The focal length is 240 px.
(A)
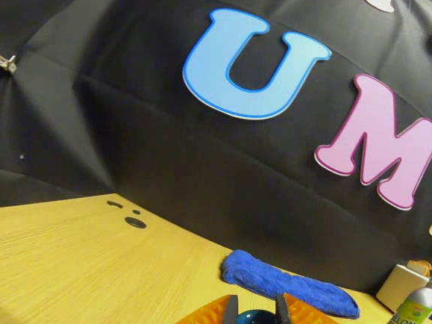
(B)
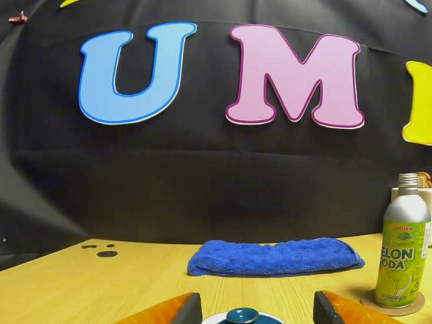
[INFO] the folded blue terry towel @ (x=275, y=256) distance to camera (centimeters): 38.0
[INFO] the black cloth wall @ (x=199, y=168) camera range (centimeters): 55.3
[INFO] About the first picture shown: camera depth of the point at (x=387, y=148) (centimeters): 49.6
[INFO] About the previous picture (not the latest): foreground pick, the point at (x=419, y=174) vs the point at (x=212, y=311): point at (x=212, y=311)
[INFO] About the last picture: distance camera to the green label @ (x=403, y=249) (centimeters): 17.3
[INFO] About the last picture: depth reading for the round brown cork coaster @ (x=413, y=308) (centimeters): 14.8
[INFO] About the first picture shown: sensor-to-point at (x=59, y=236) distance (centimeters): 30.9
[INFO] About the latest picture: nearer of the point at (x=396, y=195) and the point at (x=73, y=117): point at (x=396, y=195)
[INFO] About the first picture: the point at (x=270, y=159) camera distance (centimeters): 55.3
